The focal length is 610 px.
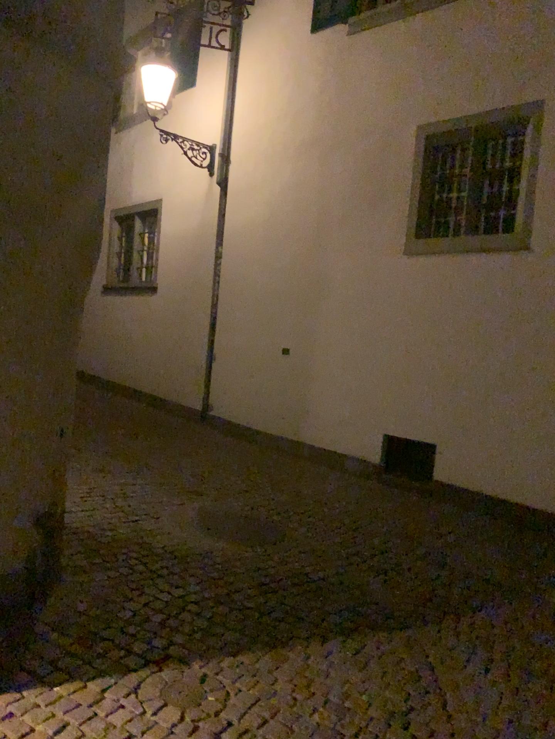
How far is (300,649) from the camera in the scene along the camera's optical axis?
305cm

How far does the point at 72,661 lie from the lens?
8.89 feet

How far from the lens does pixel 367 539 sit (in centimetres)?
477

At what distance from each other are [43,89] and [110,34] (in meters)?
0.62

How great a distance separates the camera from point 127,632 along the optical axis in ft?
9.84

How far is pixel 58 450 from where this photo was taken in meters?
3.25

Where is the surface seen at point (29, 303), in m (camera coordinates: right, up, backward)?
(-1.23, 0.29, -3.04)

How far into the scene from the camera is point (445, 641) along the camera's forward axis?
3.32 m

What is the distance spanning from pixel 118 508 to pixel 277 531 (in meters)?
1.23

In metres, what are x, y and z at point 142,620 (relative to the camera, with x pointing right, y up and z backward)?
(-0.69, -1.32, -3.12)

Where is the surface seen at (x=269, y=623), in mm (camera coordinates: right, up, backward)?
(-40, -1398, -3273)

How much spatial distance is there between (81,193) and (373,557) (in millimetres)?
3106

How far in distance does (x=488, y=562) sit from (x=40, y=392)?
3.29m

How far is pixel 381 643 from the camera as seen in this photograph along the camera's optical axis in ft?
10.5

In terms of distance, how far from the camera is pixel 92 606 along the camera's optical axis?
126 inches

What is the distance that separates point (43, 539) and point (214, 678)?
117 cm

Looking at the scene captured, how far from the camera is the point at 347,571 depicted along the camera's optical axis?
13.5 ft
